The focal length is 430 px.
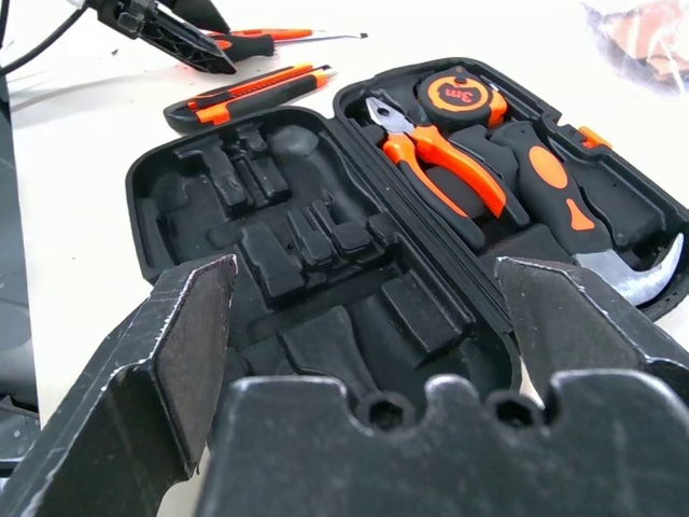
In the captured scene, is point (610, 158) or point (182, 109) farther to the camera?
point (182, 109)

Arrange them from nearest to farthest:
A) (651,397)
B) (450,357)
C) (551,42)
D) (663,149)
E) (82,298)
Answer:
(651,397) → (450,357) → (82,298) → (663,149) → (551,42)

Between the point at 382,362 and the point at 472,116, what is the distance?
18.6 cm

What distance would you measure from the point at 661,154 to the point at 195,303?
0.33 metres

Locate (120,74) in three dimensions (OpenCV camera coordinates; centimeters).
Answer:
(-19.1, -16.0, 36.9)

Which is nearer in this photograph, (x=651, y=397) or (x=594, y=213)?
(x=651, y=397)

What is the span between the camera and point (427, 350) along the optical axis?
198 millimetres

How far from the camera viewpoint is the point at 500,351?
0.19 metres

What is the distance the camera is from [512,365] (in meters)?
0.18

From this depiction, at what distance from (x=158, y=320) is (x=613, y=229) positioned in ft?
0.81

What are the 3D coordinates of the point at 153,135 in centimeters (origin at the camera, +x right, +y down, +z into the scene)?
(-14.0, -9.2, 31.9)

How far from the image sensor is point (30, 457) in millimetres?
49

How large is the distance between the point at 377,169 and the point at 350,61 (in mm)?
165

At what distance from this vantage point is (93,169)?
0.30m

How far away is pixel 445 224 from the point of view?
22.9 cm

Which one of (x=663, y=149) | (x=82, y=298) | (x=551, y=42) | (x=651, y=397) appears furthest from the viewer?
(x=551, y=42)

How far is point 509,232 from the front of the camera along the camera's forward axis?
24.2cm

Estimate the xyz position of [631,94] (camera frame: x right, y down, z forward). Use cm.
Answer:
(22.3, -12.5, 32.2)

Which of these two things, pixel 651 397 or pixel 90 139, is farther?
pixel 90 139

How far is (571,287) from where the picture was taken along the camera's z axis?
0.232 feet

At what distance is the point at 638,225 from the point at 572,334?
8.17 inches

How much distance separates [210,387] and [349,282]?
155 millimetres

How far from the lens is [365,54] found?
1.248 ft
